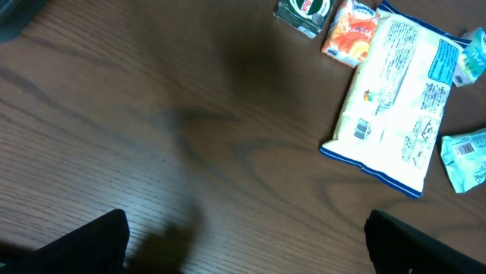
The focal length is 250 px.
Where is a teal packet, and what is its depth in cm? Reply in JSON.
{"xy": [463, 153], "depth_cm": 35.1}
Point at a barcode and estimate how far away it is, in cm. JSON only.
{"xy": [363, 125], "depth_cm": 29.6}
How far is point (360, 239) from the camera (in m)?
0.32
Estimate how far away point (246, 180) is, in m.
0.29
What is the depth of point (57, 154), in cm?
24.1
